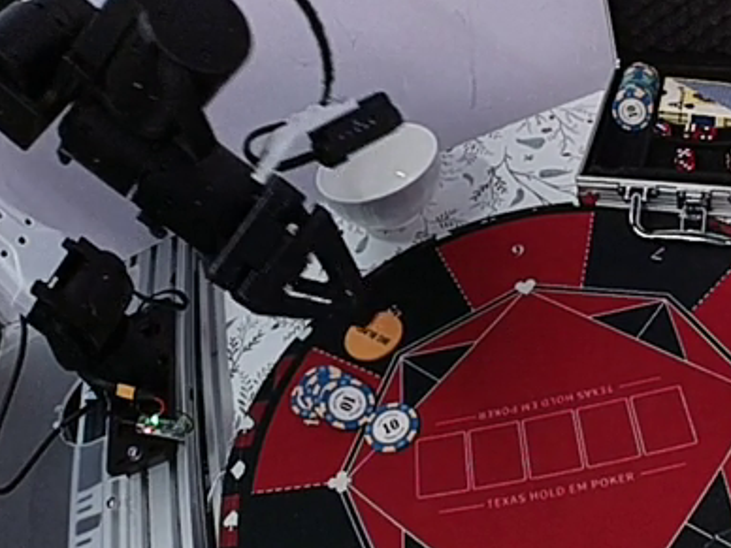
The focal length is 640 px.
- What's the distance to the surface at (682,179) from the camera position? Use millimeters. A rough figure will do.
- Roughly 480 millimeters from the viewpoint.
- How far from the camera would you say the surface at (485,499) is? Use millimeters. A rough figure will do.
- Close to 381 millimeters.
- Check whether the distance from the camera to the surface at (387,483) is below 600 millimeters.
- Yes
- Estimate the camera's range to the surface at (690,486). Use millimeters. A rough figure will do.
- Close to 334 millimeters.
